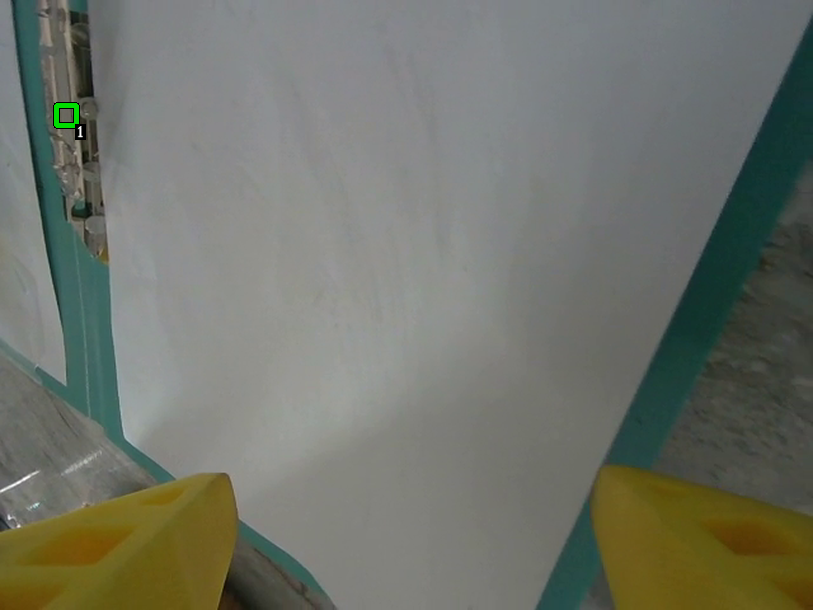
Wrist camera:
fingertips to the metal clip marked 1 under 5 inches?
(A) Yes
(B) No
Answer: (B) No
